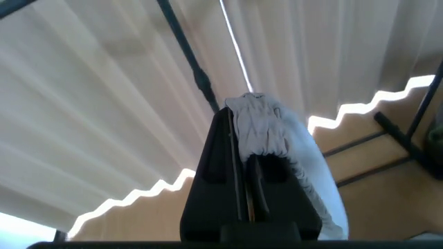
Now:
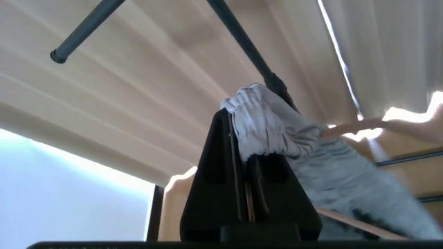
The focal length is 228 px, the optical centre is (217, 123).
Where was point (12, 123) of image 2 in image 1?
out of view
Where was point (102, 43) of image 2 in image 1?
[15, 38]
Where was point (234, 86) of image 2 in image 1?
[160, 101]
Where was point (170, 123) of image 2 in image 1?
[86, 142]
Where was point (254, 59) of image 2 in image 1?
[188, 51]
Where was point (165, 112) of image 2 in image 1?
[81, 128]
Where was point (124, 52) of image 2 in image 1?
[42, 53]
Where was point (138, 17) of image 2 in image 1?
[67, 18]
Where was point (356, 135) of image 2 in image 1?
hidden
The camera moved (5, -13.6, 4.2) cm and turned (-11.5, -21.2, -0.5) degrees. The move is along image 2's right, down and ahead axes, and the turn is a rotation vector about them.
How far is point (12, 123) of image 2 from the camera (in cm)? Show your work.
In image 1: out of view, so can't triangulate
Estimated depth ≈ 96.3 cm
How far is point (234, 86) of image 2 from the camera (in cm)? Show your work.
In image 1: (160, 101)
Lens distortion: small
Without the rotation = (160, 101) rotated by (11.5, 21.2, 0.5) degrees = (246, 54)
Disparity in y = 54 - 86 = -32 px
Pixels from centre = 54 - 123 = -69 px
Depth = (focal length × move down - pixels from centre × move ahead) / disparity = (228 × (-13.6) - (-69) × 4.2) / (-32) = (-3100.8 - (-289.8)) / (-32) = -2811 / (-32) = 87.8 cm
